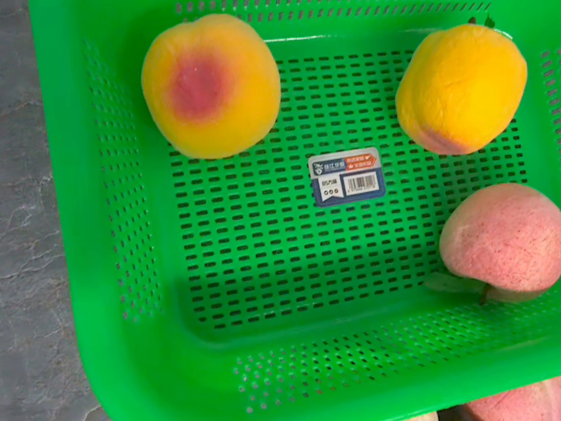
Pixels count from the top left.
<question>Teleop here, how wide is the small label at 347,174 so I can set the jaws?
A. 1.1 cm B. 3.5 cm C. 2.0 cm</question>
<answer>B</answer>
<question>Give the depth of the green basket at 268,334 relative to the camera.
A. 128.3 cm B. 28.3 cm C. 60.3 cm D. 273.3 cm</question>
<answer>B</answer>
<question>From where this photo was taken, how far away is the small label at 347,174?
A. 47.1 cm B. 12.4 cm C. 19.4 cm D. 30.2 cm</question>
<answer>D</answer>
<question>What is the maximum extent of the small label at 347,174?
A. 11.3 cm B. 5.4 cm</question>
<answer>B</answer>
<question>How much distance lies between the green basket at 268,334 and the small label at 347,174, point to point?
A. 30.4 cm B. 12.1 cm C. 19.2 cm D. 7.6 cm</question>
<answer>B</answer>
